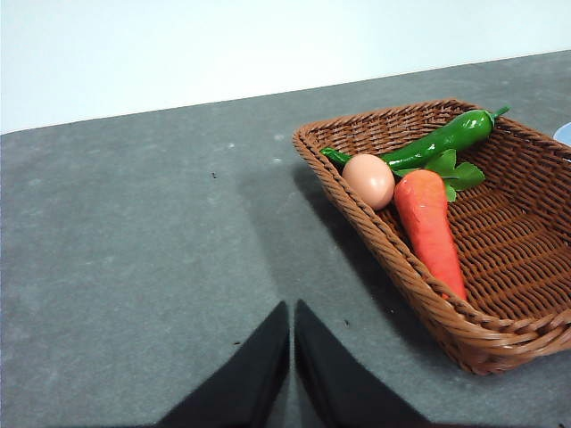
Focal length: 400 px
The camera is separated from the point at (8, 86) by 24.5 inches.
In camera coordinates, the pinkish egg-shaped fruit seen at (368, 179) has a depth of 13.6 inches.
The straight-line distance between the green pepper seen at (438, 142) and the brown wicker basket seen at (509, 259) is 5.5 inches.
